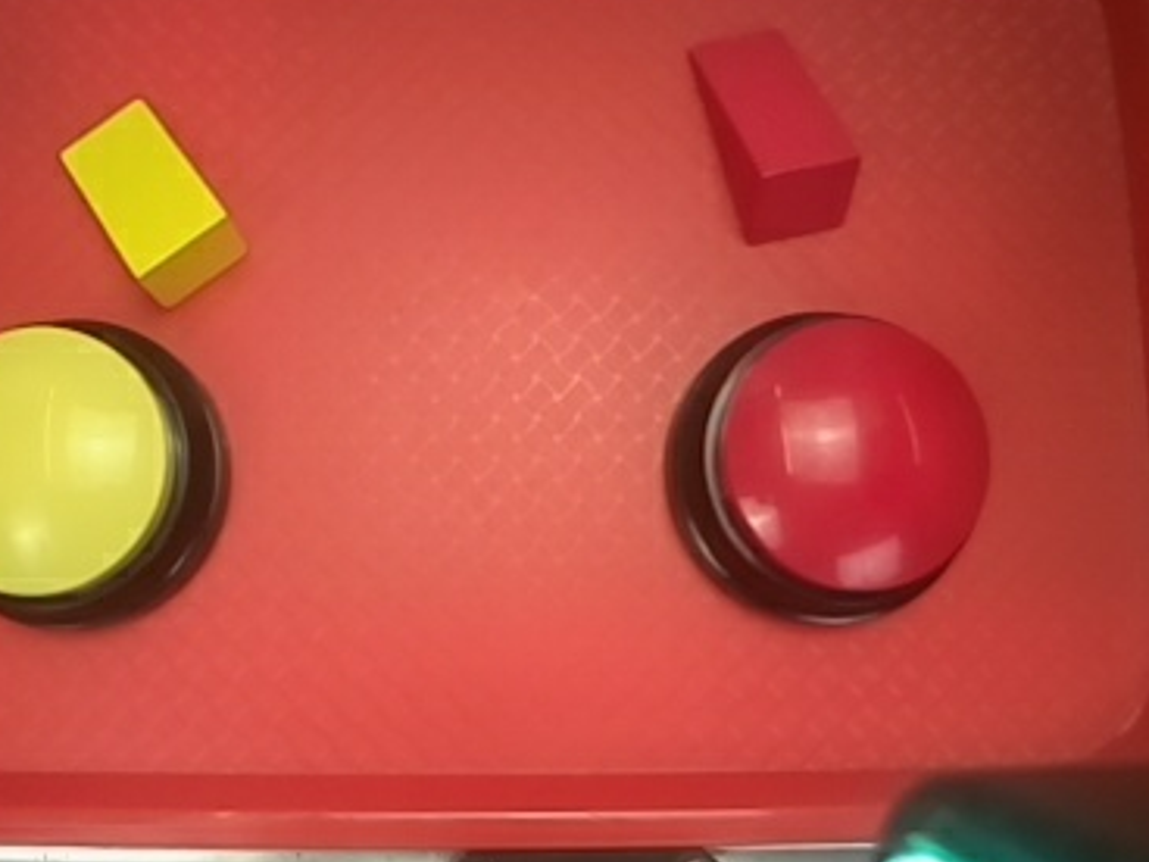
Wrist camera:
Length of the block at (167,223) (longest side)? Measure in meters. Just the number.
0.054
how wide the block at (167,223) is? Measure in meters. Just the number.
0.030
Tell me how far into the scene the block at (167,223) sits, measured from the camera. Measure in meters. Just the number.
0.278
